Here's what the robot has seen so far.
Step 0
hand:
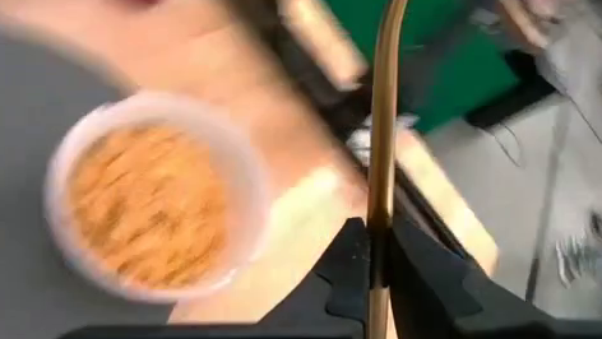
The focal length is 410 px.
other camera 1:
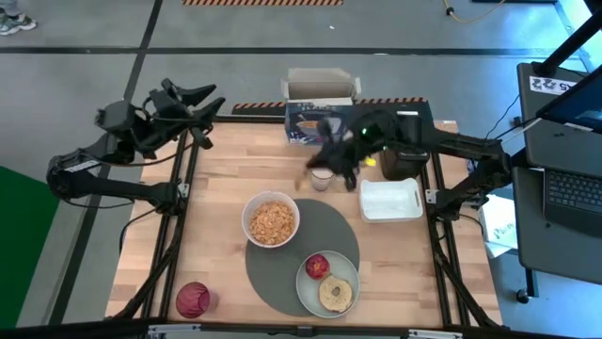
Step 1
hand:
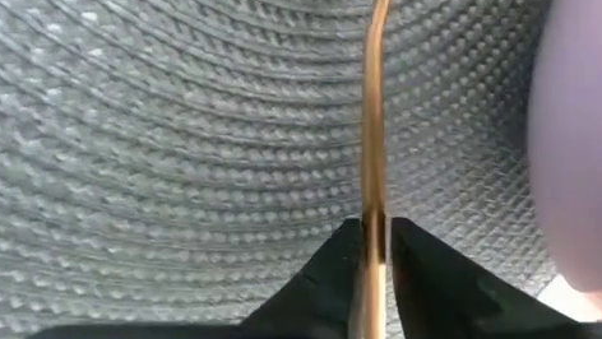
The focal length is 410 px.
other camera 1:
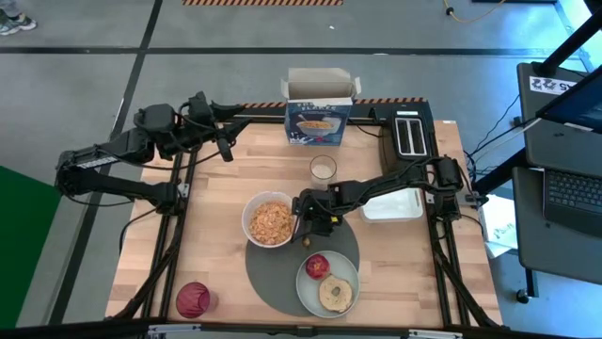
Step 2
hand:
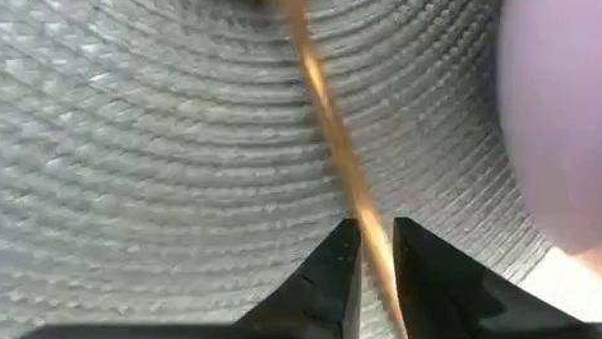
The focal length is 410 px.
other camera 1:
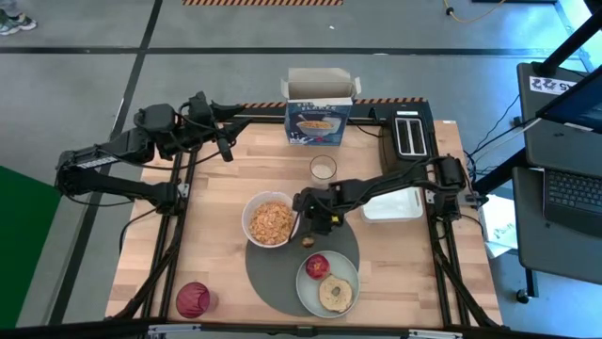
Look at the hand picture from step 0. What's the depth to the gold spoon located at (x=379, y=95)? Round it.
11 cm

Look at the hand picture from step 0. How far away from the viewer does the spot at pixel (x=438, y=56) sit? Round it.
53 cm

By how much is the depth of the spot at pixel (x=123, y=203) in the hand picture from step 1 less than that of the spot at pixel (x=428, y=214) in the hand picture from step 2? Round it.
5 cm

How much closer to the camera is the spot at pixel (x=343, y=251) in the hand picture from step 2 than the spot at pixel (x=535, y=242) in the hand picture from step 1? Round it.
7 cm

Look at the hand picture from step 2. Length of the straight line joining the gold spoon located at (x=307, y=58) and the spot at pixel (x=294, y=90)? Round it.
1 cm

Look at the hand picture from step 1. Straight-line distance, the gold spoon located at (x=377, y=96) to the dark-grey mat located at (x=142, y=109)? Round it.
6 cm

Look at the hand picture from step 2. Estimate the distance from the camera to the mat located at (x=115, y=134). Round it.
10 cm

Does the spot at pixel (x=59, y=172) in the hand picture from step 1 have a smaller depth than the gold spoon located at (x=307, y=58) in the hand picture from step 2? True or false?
True

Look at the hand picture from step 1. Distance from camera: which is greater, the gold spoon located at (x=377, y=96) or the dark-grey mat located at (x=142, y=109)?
The gold spoon

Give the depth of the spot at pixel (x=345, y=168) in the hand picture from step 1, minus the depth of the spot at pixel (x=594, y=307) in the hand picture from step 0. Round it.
-271 cm

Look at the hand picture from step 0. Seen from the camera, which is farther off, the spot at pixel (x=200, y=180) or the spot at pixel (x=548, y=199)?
The spot at pixel (x=548, y=199)

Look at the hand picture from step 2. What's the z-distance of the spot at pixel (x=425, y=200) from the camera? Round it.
14 cm

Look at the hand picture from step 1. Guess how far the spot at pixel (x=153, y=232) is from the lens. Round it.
10 cm

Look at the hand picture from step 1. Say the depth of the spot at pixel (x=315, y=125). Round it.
10 cm

